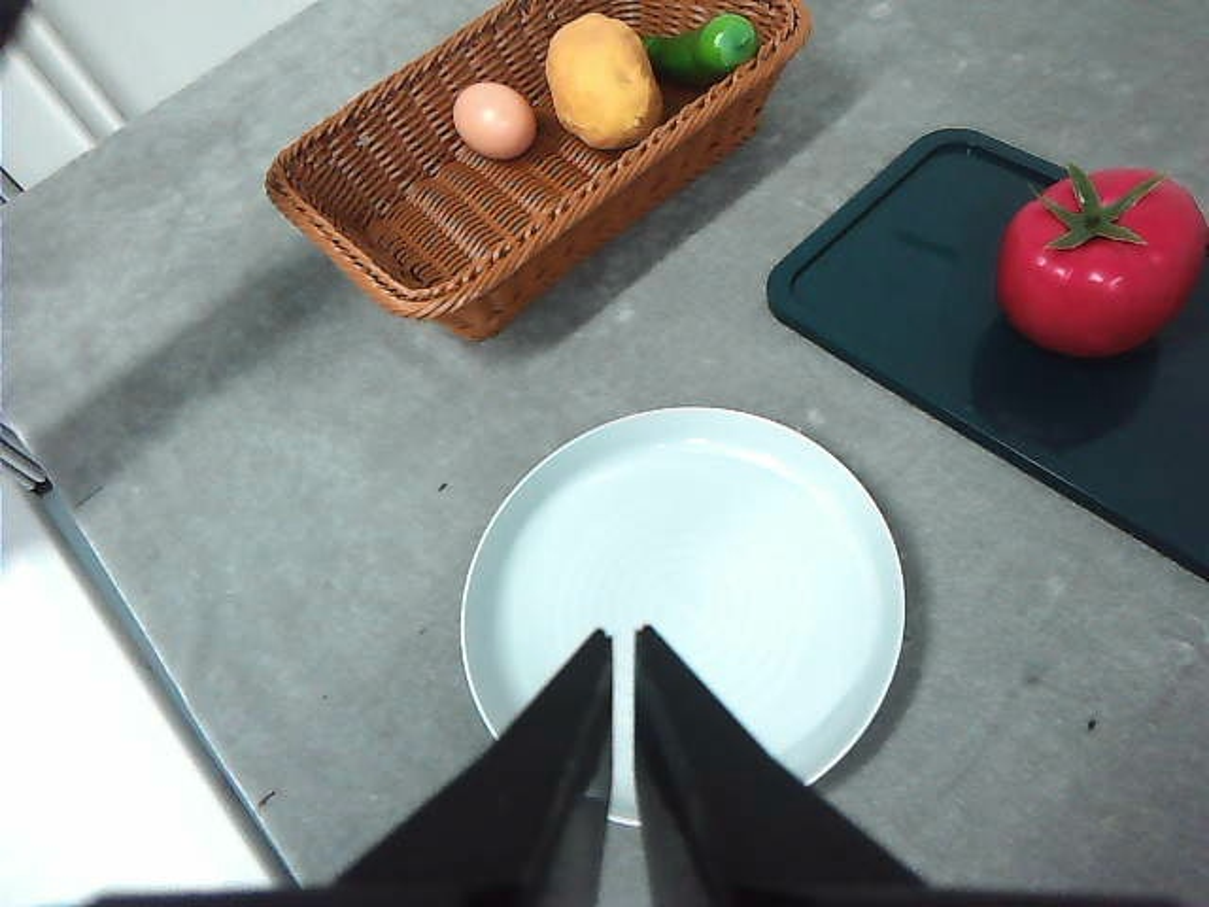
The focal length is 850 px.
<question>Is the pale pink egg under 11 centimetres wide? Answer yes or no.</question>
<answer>yes</answer>
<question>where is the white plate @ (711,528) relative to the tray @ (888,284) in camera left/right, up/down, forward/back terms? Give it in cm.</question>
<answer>left: 9.7 centimetres / down: 12.1 centimetres / back: 5.4 centimetres</answer>
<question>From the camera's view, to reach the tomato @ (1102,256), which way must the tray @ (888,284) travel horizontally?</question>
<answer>right</answer>
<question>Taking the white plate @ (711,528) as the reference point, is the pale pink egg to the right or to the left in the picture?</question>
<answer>left</answer>
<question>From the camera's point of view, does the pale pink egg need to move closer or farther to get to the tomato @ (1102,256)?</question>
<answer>closer</answer>
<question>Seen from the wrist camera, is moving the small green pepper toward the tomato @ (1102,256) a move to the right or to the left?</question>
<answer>right</answer>
